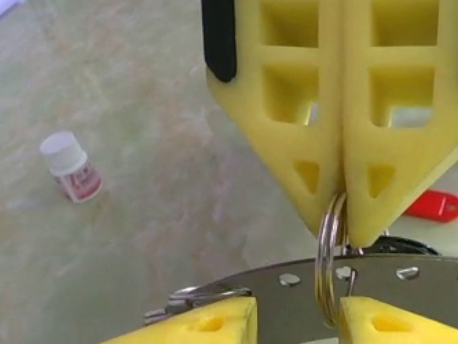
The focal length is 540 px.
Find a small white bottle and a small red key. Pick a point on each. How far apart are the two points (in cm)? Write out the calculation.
Small white bottle: pixel (77, 179), depth ≈ 40.2 cm
Small red key: pixel (438, 207), depth ≈ 33.7 cm
Gap across the image ≈ 25.1 cm
Depth gap = 40.2 - 33.7 = 6.5 cm
Distance = √(gap across the image² + depth gap²) = √(25.1² + 6.5²) = 25.9 cm
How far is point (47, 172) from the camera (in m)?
0.454
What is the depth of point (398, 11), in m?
0.087
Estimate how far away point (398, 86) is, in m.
0.092
